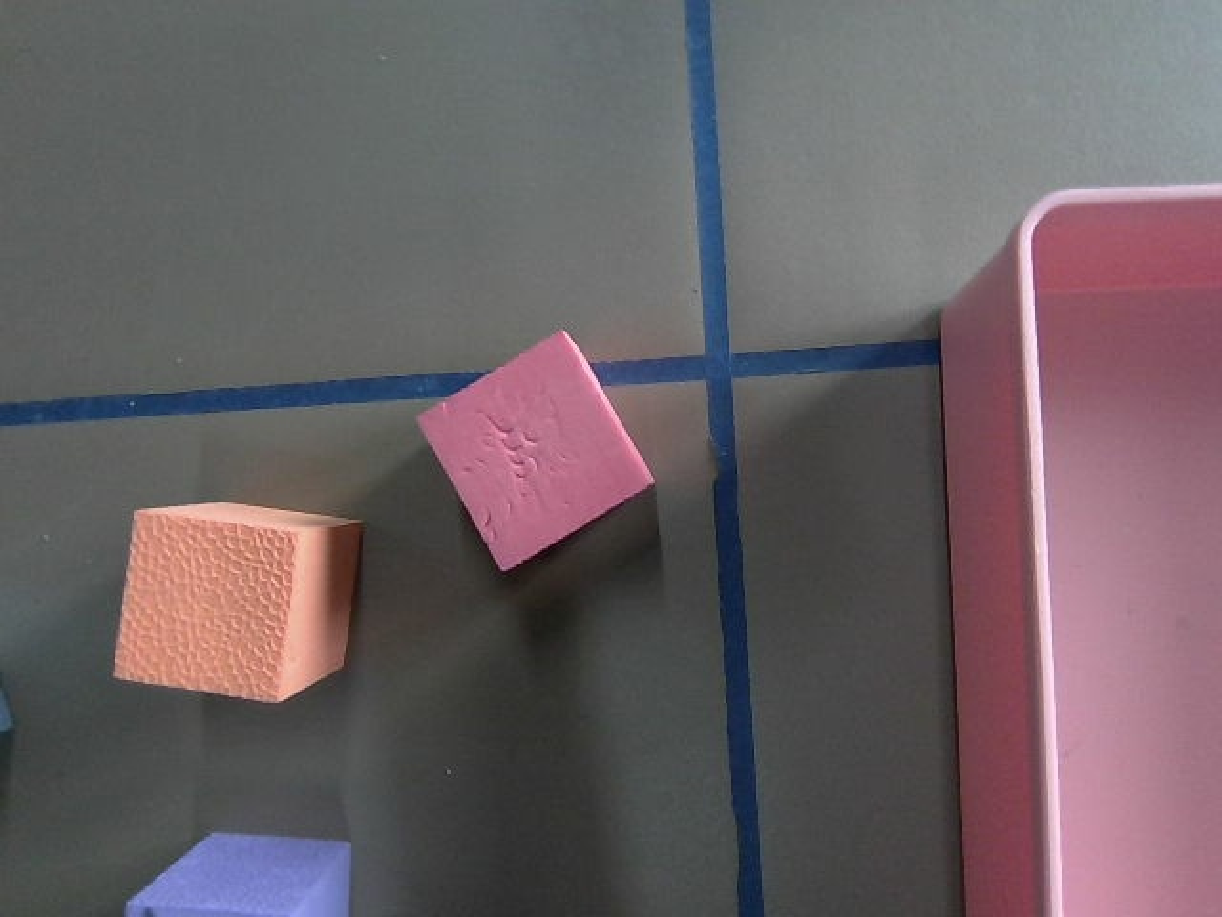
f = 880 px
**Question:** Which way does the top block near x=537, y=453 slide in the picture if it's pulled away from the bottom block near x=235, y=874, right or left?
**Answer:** right

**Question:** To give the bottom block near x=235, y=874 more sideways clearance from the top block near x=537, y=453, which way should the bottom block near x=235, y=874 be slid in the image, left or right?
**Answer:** left

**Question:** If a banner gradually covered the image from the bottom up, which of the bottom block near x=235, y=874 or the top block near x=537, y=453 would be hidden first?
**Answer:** the bottom block

